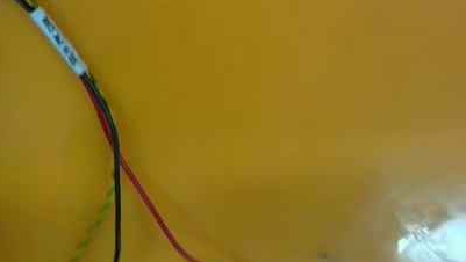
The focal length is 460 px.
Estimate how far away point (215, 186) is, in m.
0.161
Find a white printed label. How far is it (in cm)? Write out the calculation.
Pixel: (38, 17)
Edges: (35, 11), (83, 71)
Apparent size = √((83 − 35)² + (71 − 11)²) = 77 px
Physical size ≈ 2.4 cm
Distance from the camera = focal length × physical size ÷ apparent size = 460 × 2.4 ÷ 77 = 14.3 cm
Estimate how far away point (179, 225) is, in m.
0.166
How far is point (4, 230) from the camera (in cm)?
16.8
